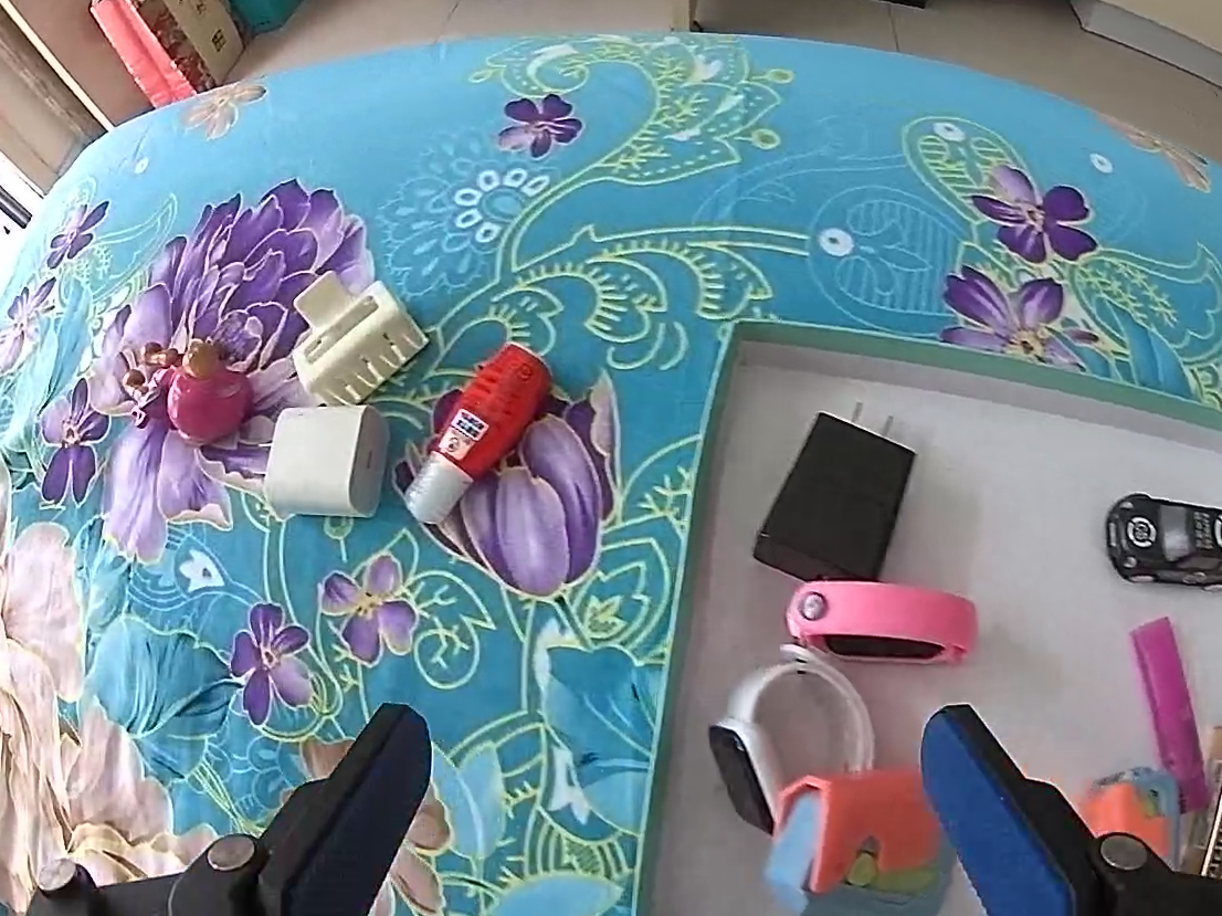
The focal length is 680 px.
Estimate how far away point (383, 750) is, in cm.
9.6
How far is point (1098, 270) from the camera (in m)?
0.258
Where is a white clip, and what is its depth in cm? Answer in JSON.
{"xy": [360, 339], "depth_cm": 23.7}
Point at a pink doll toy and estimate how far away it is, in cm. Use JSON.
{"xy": [200, 395], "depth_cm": 23.6}
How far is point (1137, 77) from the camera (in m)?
0.849
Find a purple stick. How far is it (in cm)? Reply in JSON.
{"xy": [1167, 698], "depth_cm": 20.4}
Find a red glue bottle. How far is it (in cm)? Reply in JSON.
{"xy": [487, 428], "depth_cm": 24.2}
